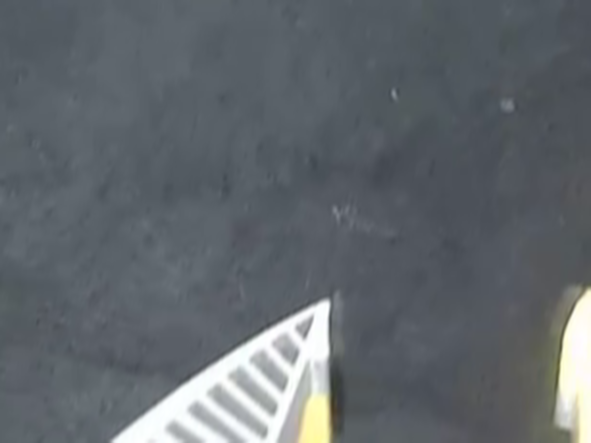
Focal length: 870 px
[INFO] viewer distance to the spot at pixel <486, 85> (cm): 21.0
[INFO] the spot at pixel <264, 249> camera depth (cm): 22.4
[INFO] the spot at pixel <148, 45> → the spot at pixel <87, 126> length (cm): 2.6
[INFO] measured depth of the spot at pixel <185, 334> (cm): 23.0
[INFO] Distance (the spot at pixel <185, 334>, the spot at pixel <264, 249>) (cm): 3.0
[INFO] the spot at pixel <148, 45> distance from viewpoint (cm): 22.2
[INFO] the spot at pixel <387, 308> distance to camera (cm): 22.1
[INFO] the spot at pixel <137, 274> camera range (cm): 23.0
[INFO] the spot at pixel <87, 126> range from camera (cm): 22.7
